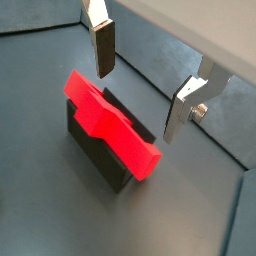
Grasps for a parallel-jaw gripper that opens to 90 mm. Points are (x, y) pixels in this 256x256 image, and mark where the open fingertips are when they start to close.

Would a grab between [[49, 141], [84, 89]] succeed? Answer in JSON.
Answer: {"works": false, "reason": "finger_hits_object"}

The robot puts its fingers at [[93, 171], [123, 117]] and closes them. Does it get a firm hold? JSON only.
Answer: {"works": false, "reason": "slips"}

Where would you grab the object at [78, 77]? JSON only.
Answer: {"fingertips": [[73, 144], [104, 91]]}

